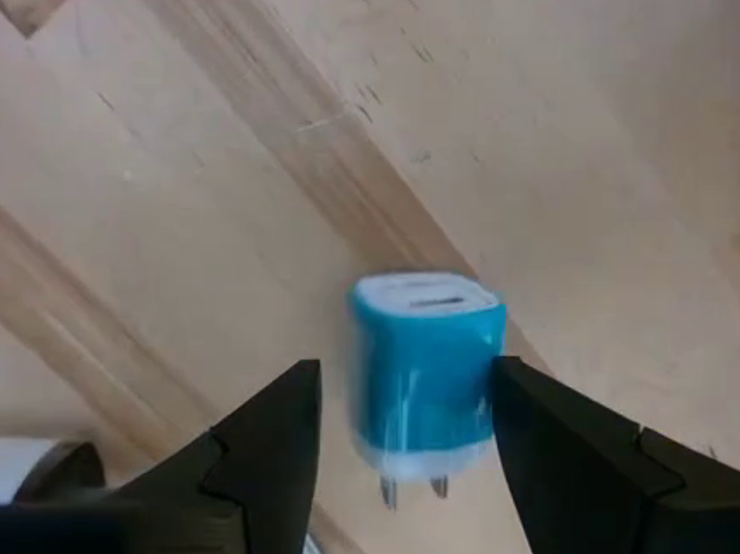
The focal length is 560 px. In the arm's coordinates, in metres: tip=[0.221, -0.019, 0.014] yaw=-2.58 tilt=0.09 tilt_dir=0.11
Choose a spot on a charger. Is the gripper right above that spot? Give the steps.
Charger: at (424, 367)
Spot straight below the gripper: (420, 387)
Offset right in the picture ≈ 0.000 m
Offset up in the picture ≈ 0.004 m
Picture right, in the arm's axes = (cos(yaw), sin(yaw)) = (cos(-2.58), sin(-2.58)) = (-0.846, -0.533)
Picture up, in the arm's axes = (-sin(yaw), cos(yaw)) = (0.533, -0.846)
Move = offset right × picture right + offset up × picture up = 0.000 × (-0.846, -0.533) + 0.004 × (0.533, -0.846) = (0.002, -0.003) m
Goal = tip + move = (0.221, -0.019) + (0.002, -0.003) = (0.223, -0.022) m
Distance to move = √(0.002² + (-0.003)²) = 0.004 m
Lined up (within 0.02 m)? 0.004 < 0.02, so yes
